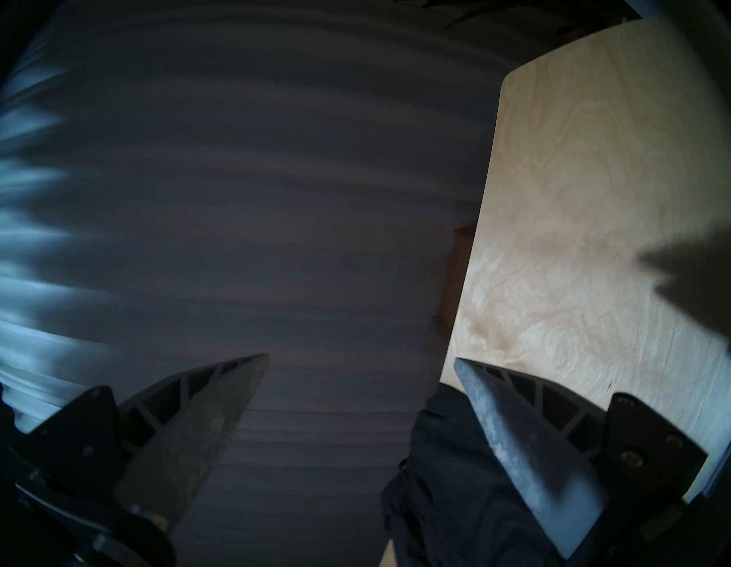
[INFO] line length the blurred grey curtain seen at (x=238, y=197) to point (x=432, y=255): 70 centimeters
